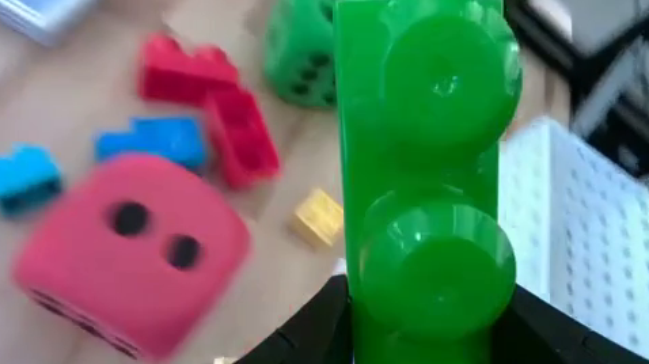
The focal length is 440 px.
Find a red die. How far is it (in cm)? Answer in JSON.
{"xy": [129, 260], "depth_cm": 19.1}
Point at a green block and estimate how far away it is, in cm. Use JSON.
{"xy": [428, 63], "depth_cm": 6.9}
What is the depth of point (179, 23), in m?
0.341
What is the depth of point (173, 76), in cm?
29.2
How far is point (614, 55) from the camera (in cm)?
59.8
